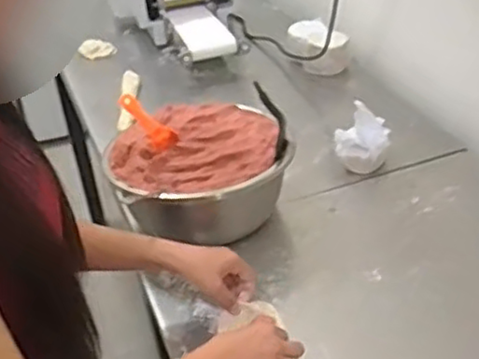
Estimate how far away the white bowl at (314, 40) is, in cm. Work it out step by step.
Opposite edges: (286, 42), (349, 42)
Physical size ≈ 14.3 cm
Apparent size = 349 − 286 = 63 px
Focal length ≈ 670 px
Depth = focal length × physical size ÷ apparent size = 670 × 14.3 ÷ 63 = 152.1 cm
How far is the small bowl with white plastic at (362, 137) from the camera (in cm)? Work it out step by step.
Opposite edges: (380, 117), (347, 169)
Physical size ≈ 10.8 cm
Apparent size = √((380 − 347)² + (169 − 117)²) = 62 px
Depth = focal length × physical size ÷ apparent size = 670 × 10.8 ÷ 62 = 116.7 cm
